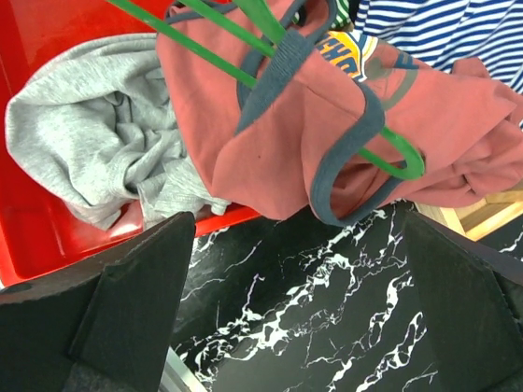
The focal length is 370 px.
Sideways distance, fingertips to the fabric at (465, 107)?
Right by 15.1 cm
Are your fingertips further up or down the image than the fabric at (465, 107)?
Down
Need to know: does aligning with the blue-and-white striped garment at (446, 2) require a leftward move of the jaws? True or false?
False
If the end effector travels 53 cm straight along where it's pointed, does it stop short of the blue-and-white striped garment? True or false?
False
